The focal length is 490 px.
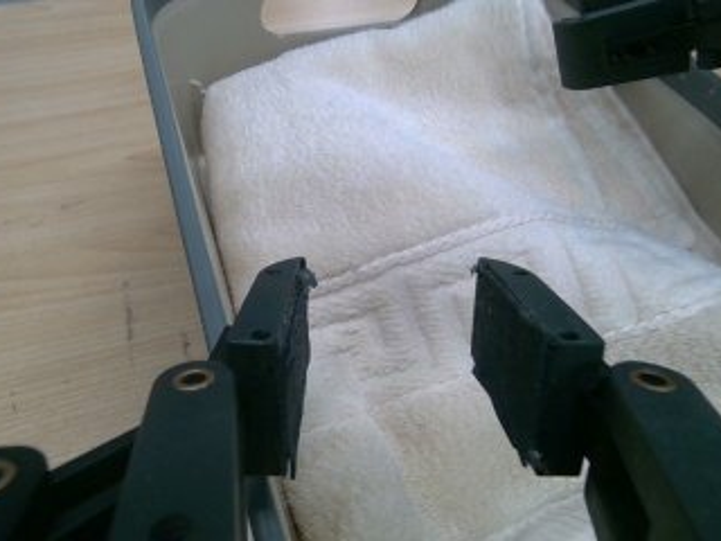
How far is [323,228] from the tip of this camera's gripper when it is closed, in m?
0.078

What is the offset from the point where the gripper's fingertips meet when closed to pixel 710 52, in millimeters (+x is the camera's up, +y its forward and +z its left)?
(70, 30, -96)

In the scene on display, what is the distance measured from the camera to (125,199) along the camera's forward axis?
0.776ft

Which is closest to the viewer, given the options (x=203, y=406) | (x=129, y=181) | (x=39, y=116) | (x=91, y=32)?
(x=203, y=406)

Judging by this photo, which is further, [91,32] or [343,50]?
[91,32]

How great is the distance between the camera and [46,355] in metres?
0.186

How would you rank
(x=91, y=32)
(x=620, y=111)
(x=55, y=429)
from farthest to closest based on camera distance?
(x=91, y=32)
(x=620, y=111)
(x=55, y=429)

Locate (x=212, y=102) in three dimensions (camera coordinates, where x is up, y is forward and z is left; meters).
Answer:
(0.076, 0.218, 0.067)

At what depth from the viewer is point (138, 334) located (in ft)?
0.641

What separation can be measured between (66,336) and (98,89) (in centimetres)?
16.9

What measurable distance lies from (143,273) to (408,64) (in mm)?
157

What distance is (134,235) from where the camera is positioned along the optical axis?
22.4cm

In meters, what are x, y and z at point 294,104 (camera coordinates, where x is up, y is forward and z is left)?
(0.072, 0.212, 0.029)

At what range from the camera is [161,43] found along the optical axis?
0.192 meters

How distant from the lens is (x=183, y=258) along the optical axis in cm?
22.0

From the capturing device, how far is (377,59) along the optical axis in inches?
9.13

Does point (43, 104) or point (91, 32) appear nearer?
point (43, 104)

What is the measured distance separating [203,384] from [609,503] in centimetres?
5.8

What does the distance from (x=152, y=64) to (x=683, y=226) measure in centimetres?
20.8

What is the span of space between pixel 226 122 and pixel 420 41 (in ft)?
0.335

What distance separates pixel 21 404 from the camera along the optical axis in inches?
6.85

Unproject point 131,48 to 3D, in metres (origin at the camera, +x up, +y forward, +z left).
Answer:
(0.145, 0.313, 0.150)

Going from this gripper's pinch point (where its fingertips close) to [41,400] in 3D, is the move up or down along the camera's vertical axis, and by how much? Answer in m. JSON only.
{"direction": "down", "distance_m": 0.041}

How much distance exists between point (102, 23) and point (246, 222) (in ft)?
0.802

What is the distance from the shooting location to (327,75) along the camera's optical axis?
225 millimetres

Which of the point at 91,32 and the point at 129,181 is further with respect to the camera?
the point at 91,32

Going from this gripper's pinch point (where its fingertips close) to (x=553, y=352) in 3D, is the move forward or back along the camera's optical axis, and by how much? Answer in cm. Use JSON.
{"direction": "back", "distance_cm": 4.0}
